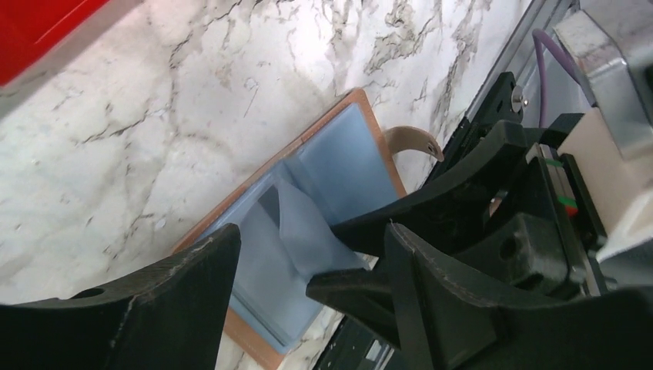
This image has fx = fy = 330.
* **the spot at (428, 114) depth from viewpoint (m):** 0.282
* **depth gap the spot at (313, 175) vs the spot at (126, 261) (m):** 0.053
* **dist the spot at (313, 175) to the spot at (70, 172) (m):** 0.117
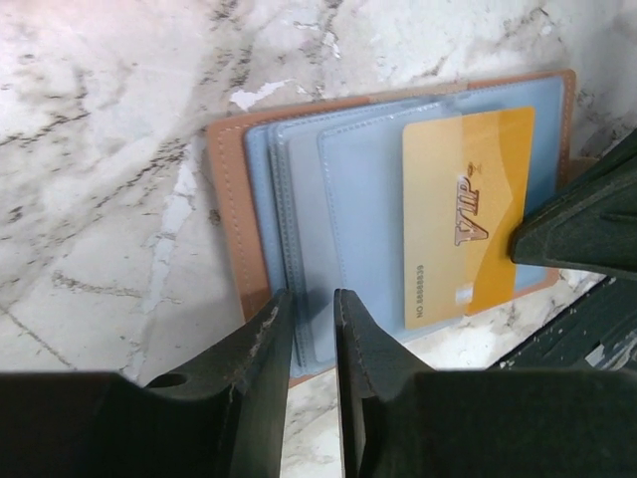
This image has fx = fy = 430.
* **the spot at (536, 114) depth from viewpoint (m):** 0.171
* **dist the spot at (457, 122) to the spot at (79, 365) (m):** 0.151
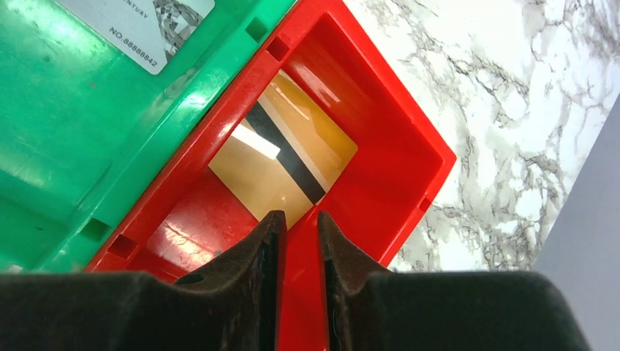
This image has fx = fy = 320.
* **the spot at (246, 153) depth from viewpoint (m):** 0.198
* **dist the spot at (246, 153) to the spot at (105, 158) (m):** 0.076
